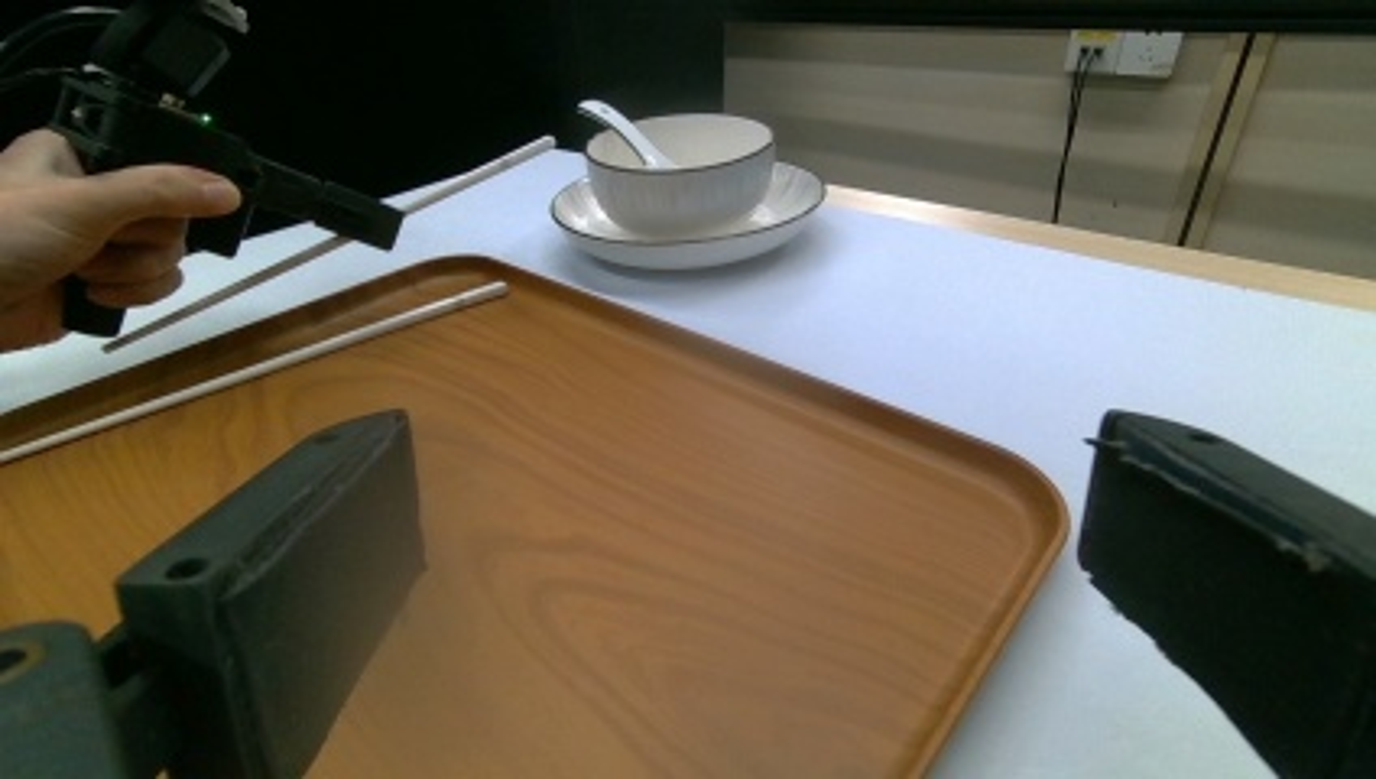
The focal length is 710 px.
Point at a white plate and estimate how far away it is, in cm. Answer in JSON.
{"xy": [738, 241], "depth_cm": 39.8}
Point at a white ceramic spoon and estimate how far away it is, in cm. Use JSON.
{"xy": [595, 108], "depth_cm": 45.2}
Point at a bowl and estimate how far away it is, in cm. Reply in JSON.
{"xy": [666, 202], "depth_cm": 39.0}
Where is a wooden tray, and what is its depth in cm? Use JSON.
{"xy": [741, 556], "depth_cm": 23.0}
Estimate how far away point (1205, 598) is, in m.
0.074
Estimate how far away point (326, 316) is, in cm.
39.4
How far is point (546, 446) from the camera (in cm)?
28.5
